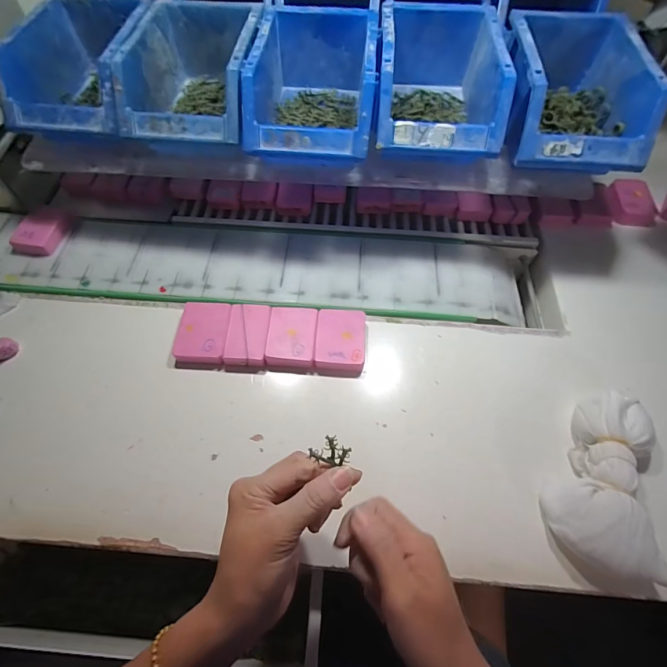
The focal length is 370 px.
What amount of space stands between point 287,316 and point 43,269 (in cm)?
31.3

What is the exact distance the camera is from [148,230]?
488 millimetres

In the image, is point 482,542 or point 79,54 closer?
point 482,542

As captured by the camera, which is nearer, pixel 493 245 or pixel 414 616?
pixel 414 616

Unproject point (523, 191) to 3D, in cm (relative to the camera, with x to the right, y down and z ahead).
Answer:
(19.9, -14.8, 40.0)

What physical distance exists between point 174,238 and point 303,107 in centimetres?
22.5

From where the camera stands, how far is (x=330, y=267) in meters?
0.462

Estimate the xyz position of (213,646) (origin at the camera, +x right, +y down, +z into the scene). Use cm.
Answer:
(-7.3, 19.1, 21.3)

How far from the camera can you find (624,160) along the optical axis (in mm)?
369

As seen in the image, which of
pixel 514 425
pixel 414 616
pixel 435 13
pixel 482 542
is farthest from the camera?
pixel 435 13

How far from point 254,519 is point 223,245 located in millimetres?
351

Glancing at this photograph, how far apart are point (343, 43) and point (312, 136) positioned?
16.5cm

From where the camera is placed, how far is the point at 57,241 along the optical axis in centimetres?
45.6

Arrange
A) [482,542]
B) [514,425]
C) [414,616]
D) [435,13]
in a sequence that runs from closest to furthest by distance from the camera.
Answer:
[414,616] < [482,542] < [514,425] < [435,13]

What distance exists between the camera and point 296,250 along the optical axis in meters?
0.474

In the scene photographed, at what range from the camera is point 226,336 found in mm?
395

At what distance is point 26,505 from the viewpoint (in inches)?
12.59

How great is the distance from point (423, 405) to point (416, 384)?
24mm

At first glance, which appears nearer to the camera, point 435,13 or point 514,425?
point 514,425

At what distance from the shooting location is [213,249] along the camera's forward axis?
471 mm

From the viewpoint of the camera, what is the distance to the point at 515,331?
1.433 feet

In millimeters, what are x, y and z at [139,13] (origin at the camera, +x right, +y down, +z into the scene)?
(-204, -334, 395)

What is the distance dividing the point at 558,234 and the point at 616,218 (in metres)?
0.093
